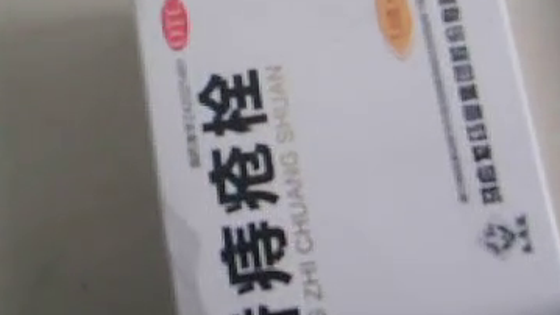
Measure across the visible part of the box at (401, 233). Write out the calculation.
Physical span ~ 5.5 cm
Edge pixels: (170, 268), (551, 211)
Span in the image = sqrt((551 - 170)**2 + (268 - 211)**2) = 385 px
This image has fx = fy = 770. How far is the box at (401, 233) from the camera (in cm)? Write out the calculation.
Depth = focal length * physical span / span in the image = 770 * 5.5 / 385 = 11.0 cm
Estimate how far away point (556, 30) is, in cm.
16.3
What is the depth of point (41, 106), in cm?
15.8
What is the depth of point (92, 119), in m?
0.158
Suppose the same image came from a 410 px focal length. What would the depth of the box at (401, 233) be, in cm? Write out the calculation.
Depth = focal length * physical span / span in the image = 410 * 5.5 / 385 = 5.9 cm
